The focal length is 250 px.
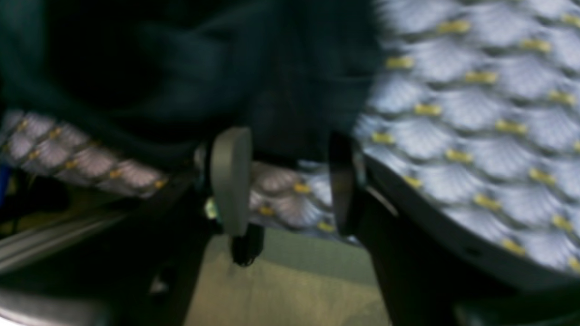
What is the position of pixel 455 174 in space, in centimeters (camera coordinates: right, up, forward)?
(9.0, -0.6, 13.8)

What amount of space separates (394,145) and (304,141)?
0.051 metres

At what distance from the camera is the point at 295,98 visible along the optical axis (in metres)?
0.145

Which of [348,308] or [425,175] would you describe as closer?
[425,175]

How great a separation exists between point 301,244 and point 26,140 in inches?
31.49

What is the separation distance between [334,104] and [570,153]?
120 mm

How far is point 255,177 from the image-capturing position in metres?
0.163

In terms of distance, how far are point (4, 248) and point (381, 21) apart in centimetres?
40.3

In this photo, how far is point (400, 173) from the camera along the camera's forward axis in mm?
144

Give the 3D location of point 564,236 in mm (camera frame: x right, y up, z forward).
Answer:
(145, -39, 132)

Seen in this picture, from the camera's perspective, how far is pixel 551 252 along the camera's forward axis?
0.135m

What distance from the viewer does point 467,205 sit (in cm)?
13.9

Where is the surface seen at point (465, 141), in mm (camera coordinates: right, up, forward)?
(93, 11, 135)

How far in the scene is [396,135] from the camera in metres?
0.141

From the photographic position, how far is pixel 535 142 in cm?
12.8

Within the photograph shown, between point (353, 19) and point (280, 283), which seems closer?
point (353, 19)

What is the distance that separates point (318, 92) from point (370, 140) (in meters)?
0.040

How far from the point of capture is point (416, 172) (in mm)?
142

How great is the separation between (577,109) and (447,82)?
0.201 feet

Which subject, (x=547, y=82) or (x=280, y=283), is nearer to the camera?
(x=547, y=82)

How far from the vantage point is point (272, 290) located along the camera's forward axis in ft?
3.078
